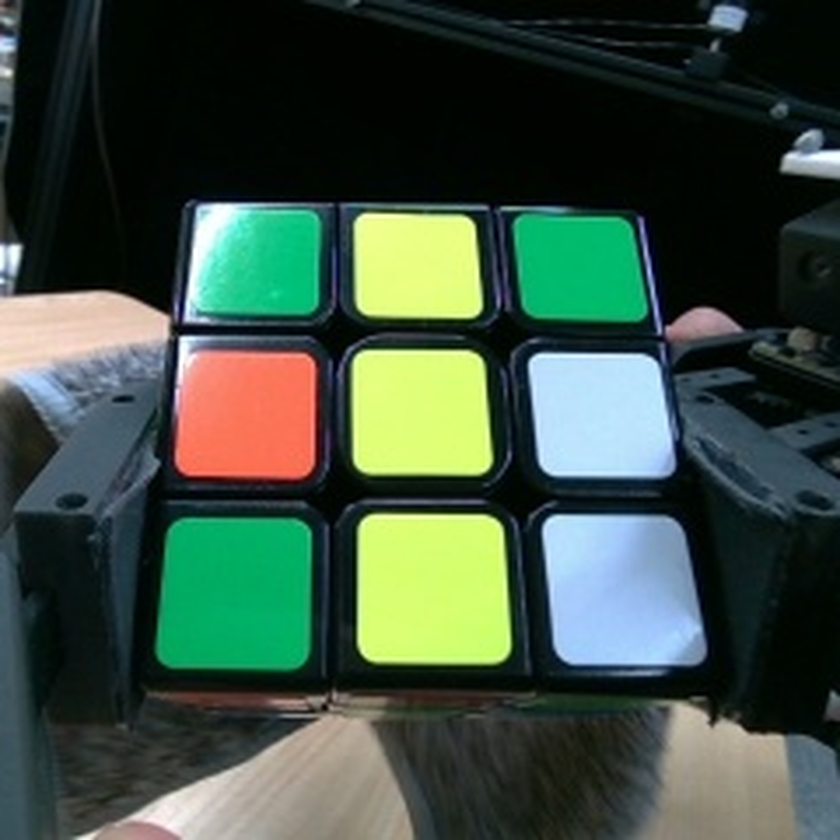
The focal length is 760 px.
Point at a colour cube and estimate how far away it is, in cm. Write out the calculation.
Pixel: (425, 544)
Edge pixels: (159, 458), (680, 458)
Apparent size = 680 − 159 = 521 px
True size ≈ 6.2 cm
Distance from the camera = focal length × true size ÷ apparent size = 760 × 6.2 ÷ 521 = 9.0 cm
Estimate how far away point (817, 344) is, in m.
0.209
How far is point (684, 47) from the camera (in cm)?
104.9
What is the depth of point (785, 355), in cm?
20.7
